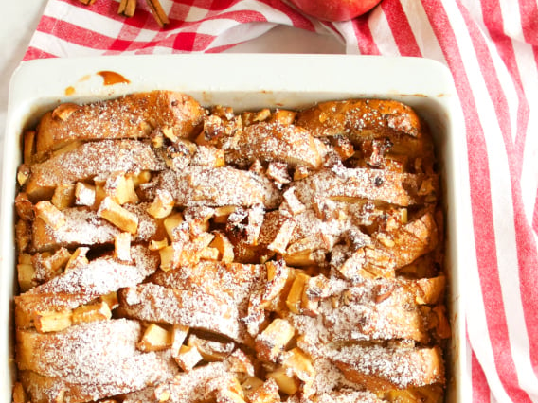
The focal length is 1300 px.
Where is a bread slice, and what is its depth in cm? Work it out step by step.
Position in the image: (119, 118)
Edge pixels: (38, 130), (202, 109)
Apparent size = √((202 - 38)² + (130 - 109)²) = 165 px
Real size ≈ 8.5 cm
Depth = focal length · real size / apparent size = 1300 · 8.5 / 165 = 67.0 cm
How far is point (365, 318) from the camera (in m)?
0.64
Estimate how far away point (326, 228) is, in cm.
65.8
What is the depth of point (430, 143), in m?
0.68
